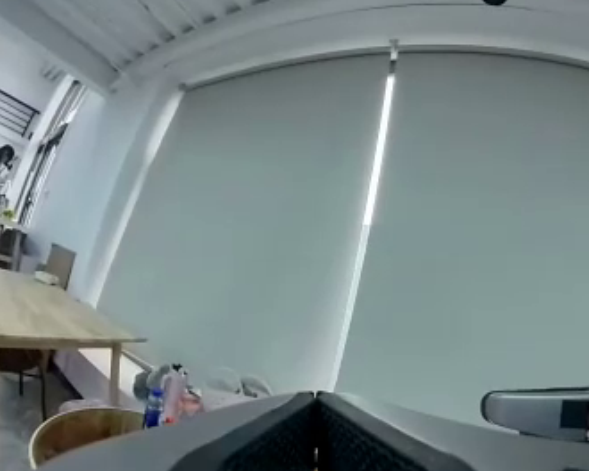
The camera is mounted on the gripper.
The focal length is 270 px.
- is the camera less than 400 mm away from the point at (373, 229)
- no
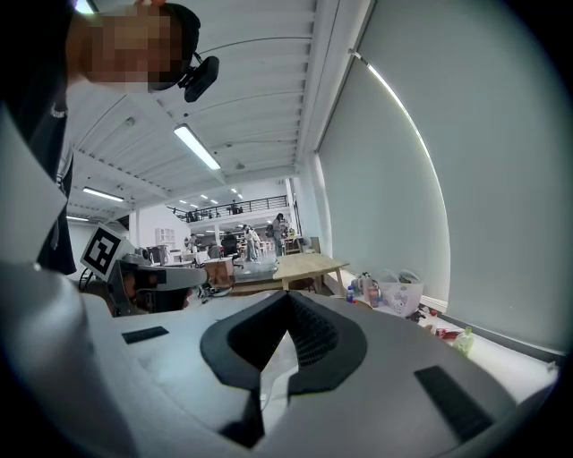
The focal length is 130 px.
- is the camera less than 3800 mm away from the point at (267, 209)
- no
